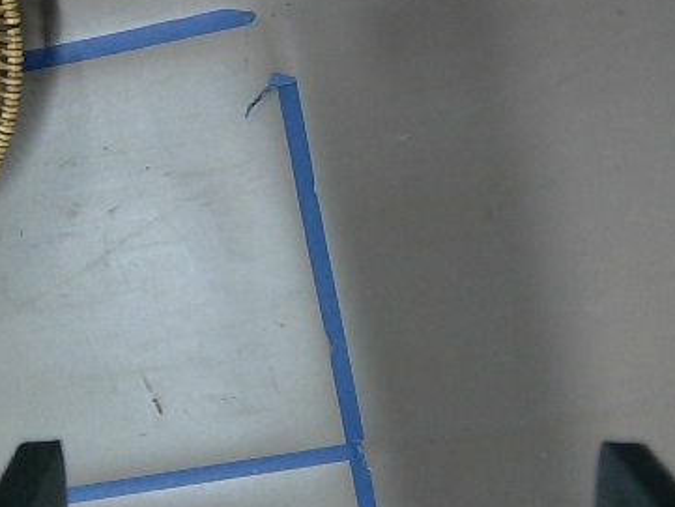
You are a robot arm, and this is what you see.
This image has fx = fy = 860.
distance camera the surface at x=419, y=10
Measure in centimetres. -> 40 centimetres
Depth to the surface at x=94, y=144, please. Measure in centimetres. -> 41 centimetres
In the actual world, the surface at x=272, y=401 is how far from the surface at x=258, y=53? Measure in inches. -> 7 inches
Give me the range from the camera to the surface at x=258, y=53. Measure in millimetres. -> 405 millimetres
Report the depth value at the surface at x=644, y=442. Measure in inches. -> 19 inches
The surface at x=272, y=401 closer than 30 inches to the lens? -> yes
